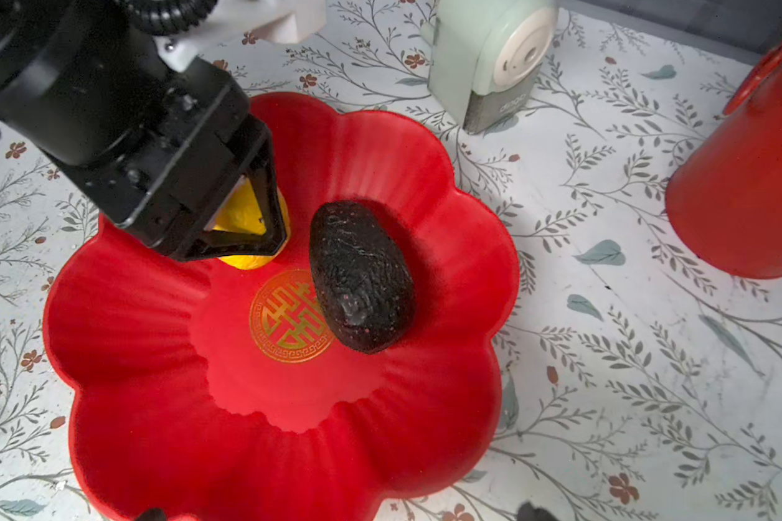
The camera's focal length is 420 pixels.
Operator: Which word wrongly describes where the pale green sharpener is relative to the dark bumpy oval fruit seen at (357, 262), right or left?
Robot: Left.
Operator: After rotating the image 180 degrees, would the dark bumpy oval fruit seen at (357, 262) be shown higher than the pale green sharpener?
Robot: Yes.
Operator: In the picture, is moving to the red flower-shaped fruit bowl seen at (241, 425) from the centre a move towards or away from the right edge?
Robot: Away from.
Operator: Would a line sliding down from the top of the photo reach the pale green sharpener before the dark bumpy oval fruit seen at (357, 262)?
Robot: Yes.
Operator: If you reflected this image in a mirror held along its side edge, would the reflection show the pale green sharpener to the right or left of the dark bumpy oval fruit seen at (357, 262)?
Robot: Left.
